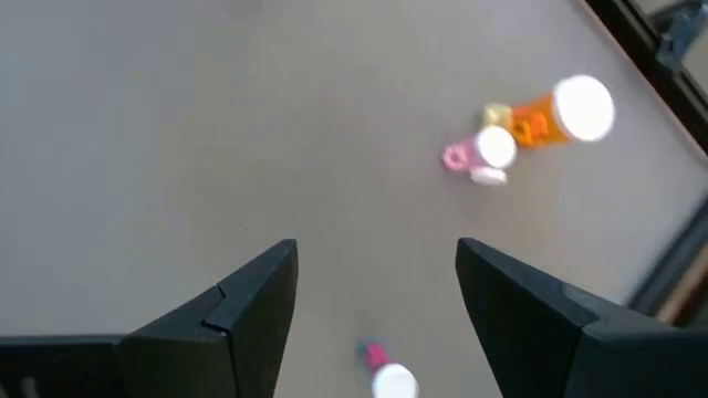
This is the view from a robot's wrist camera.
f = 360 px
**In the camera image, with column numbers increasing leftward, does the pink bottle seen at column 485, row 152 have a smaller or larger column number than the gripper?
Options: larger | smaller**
smaller

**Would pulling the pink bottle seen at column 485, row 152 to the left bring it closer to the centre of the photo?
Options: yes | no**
yes

